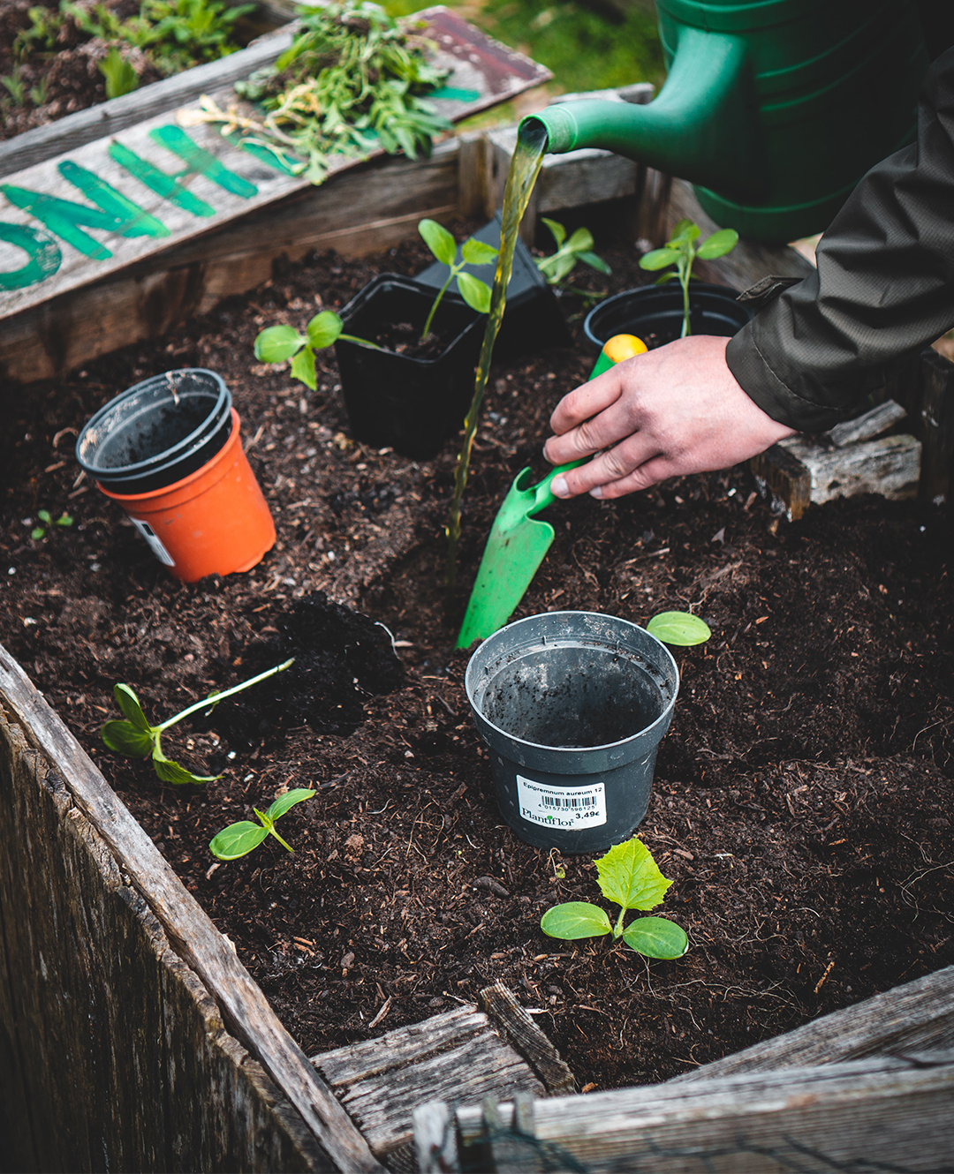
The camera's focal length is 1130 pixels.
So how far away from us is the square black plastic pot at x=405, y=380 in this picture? about 824 mm
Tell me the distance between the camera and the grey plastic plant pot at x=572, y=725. about 675 mm
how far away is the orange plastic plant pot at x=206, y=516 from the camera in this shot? about 771 mm
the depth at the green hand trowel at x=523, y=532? about 718 mm
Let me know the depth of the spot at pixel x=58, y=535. about 853 mm
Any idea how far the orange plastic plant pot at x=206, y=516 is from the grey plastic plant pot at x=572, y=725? about 291 mm
